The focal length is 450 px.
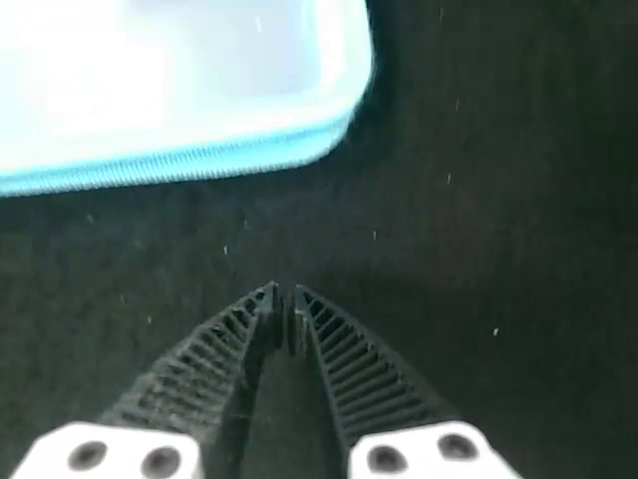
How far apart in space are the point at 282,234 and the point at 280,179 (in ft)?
0.060

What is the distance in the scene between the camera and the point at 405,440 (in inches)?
3.11

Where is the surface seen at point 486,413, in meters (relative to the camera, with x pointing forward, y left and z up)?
(0.140, -0.053, -0.055)

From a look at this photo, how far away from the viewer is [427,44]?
152 mm

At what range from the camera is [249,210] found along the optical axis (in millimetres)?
148

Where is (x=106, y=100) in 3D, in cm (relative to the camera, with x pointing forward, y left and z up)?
(15.3, 7.0, 4.5)

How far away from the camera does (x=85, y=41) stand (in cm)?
15.6

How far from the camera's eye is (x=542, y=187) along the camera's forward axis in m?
0.146

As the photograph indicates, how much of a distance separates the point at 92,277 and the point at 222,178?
0.175 feet

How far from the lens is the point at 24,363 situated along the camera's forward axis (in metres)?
0.145

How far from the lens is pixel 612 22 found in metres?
0.150

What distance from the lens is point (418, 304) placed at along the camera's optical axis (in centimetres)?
14.3

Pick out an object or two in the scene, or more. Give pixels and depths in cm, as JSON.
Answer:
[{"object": "pouch", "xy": [151, 70], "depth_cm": 15.4}]

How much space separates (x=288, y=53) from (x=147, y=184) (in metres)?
0.064

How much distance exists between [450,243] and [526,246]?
2.4cm
